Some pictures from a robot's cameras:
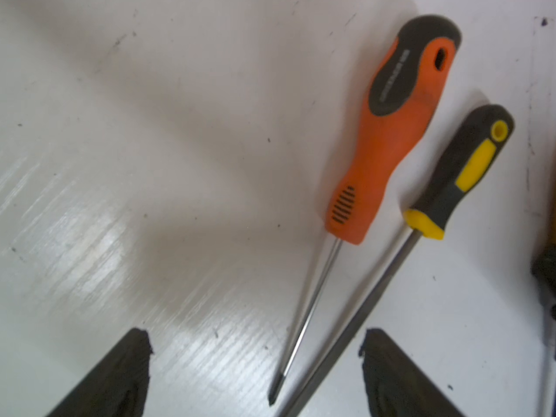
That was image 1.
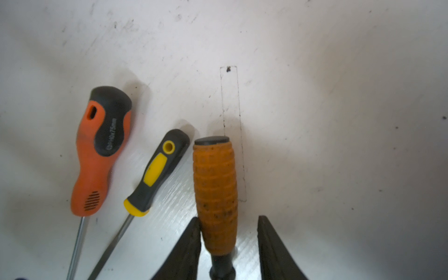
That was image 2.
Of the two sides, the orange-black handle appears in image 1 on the right.
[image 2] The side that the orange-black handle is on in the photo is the left.
